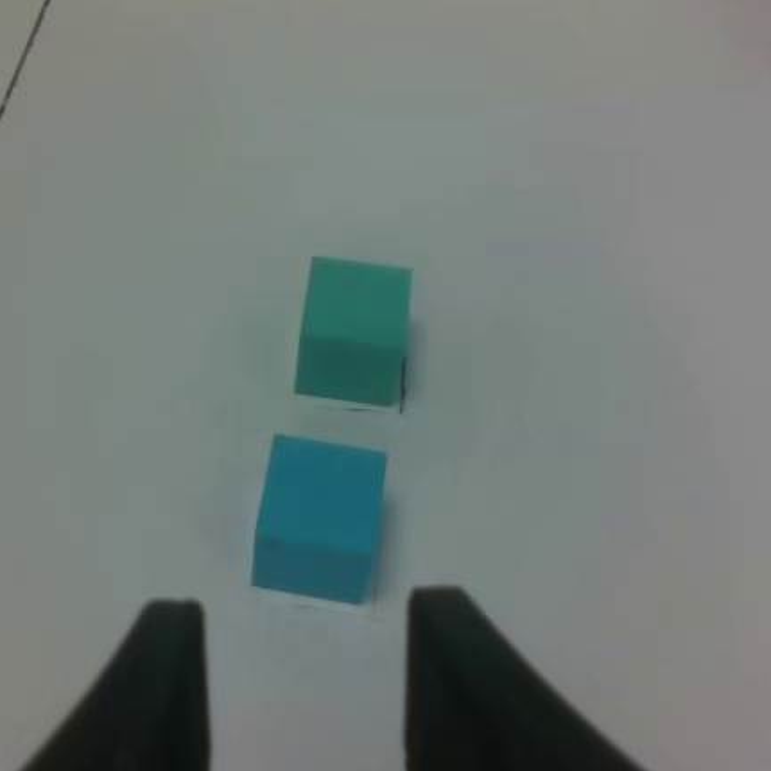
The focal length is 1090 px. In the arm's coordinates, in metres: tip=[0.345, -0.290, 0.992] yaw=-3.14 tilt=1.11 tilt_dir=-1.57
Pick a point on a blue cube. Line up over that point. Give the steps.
Blue cube: pixel (318, 519)
Going straight down, the gripper lands: below the image
Error right in the image ≈ 0.026 m
Error up in the image ≈ 0.145 m
Image right, in the arm's axes = (cos(yaw), sin(yaw)) = (cos(-3.14), sin(-3.14)) = (-1.000, -0.002)
Image up, in the arm's axes = (-sin(yaw), cos(yaw)) = (0.002, -1.000)
Move = error right × image right + error up × image up = 0.026 × (-1.000, -0.002) + 0.145 × (0.002, -1.000) = (-0.026, -0.145) m
Goal = tip + move = (0.345, -0.290) + (-0.026, -0.145) = (0.319, -0.435) m
Distance to move = √((-0.026)² + (-0.145)²) = 0.147 m
Already lined up (within 0.02 m)? 0.147 ≥ 0.02, so no
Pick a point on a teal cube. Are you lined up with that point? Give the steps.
Teal cube: pixel (354, 329)
Going straight down, the gripper lands: below the image
Error right in the image ≈ 0.044 m
Error up in the image ≈ 0.227 m
Image right, in the arm's axes = (cos(yaw), sin(yaw)) = (cos(-3.14), sin(-3.14)) = (-1.000, -0.002)
Image up, in the arm's axes = (-sin(yaw), cos(yaw)) = (0.002, -1.000)
Move = error right × image right + error up × image up = 0.044 × (-1.000, -0.002) + 0.227 × (0.002, -1.000) = (-0.044, -0.227) m
Goal = tip + move = (0.345, -0.290) + (-0.044, -0.227) = (0.301, -0.517) m
Distance to move = √((-0.044)² + (-0.227)²) = 0.231 m
Lined up (within 0.02 m)? 0.231 ≥ 0.02, so no
